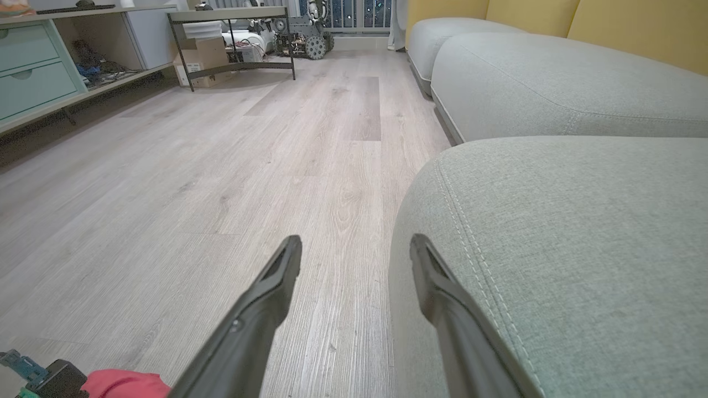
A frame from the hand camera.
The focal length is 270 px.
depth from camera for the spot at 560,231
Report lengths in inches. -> 7.5 inches.
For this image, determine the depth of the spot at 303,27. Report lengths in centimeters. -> 255.0 centimeters.
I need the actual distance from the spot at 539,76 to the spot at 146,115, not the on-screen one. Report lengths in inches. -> 70.3 inches.
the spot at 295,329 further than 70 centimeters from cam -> Nope.
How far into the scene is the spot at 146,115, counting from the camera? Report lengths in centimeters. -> 148.3 centimeters.
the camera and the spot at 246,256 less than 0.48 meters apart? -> Nope.
